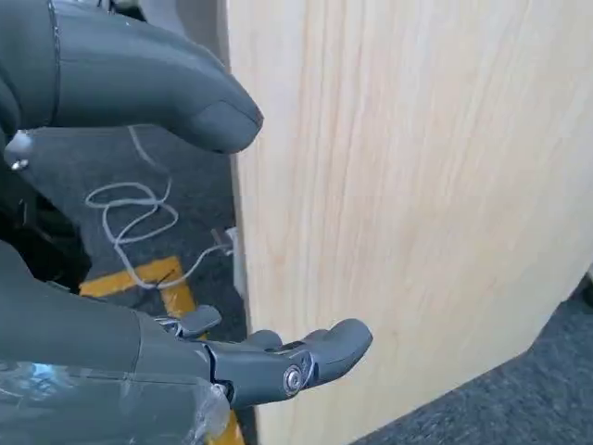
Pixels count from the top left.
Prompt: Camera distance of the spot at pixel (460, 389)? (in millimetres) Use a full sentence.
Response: Seen from the camera, the spot at pixel (460, 389) lies at a depth of 782 mm.

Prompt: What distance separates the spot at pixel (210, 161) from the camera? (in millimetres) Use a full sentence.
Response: The spot at pixel (210, 161) has a depth from the camera of 1403 mm.

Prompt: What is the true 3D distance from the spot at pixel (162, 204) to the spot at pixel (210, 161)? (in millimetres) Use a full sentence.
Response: The actual distance between the spot at pixel (162, 204) and the spot at pixel (210, 161) is close to 282 mm.

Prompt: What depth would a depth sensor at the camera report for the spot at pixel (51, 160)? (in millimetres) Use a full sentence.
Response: The spot at pixel (51, 160) sits 1342 mm from the camera.

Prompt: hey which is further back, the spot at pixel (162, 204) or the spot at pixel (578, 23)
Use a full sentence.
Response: From the camera's viewpoint, the farther of the spot at pixel (162, 204) and the spot at pixel (578, 23) is the spot at pixel (162, 204).

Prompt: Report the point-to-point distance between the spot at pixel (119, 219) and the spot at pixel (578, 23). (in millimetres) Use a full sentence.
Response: The segment joining the spot at pixel (119, 219) and the spot at pixel (578, 23) has a length of 1101 mm.

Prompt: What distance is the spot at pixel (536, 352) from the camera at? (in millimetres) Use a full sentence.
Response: The depth of the spot at pixel (536, 352) is 868 mm.

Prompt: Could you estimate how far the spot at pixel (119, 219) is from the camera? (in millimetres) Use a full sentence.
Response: Along the camera's viewing axis, the spot at pixel (119, 219) is 1134 mm out.

